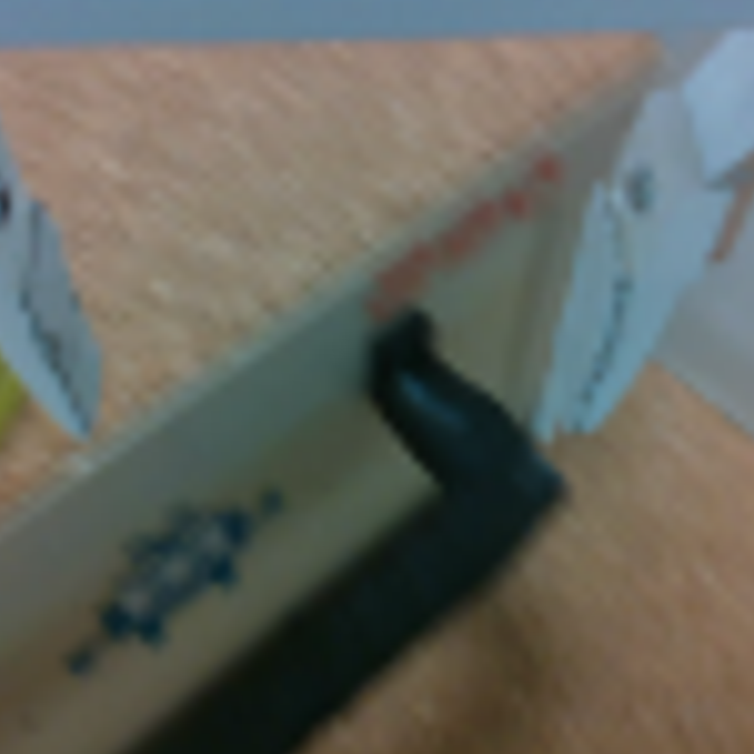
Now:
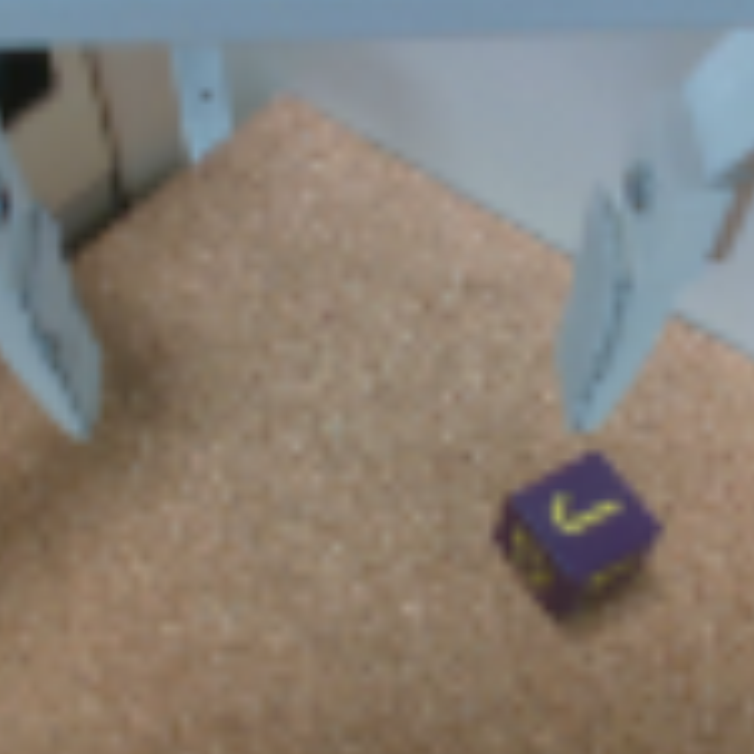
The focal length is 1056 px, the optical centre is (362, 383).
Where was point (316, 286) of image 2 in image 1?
[678, 574]
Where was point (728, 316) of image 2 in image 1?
out of view
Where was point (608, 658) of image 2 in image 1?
out of view
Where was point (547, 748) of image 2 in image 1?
out of view
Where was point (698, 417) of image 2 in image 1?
out of view
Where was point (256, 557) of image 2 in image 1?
out of view
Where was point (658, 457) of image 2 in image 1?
out of view
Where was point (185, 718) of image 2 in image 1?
out of view
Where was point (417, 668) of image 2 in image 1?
out of view
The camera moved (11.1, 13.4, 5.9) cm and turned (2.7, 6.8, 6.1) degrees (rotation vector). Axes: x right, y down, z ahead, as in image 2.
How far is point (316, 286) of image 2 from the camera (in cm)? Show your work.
Same point in image 1: (678, 574)
Lens distortion: small
Corrected for the turn = (678, 574) rotated by (-2.7, -6.8, -6.1) degrees = (568, 592)
Shift in y = 592 − 286 = 306 px
Pixels from centre = 592 − 383 = 209 px
Depth = (focal length × move down − pixels from centre × move ahead) ÷ shift = (1056 × 13.4 − 209 × 5.9) ÷ 306 = (14150.4 − 1233.1) ÷ 306 = 12917.3 ÷ 306 = 42.2 cm
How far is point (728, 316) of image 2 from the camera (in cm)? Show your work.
Same point in image 1: out of view, so can't triangulate
Estimated depth ≈ 41.9 cm
